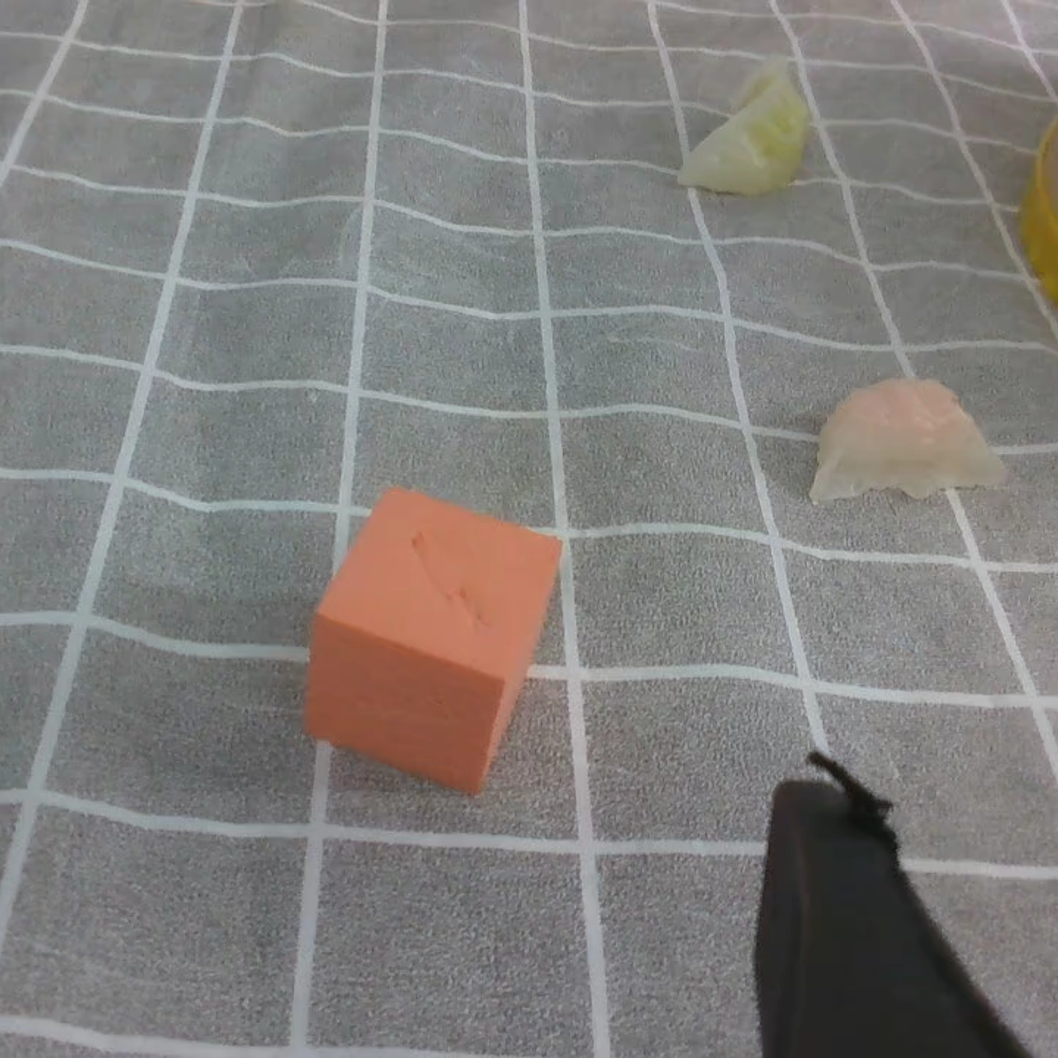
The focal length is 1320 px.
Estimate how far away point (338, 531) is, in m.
0.279
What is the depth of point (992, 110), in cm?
46.0
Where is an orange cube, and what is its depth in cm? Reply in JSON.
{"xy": [434, 607], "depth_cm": 22.3}
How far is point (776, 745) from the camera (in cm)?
25.5
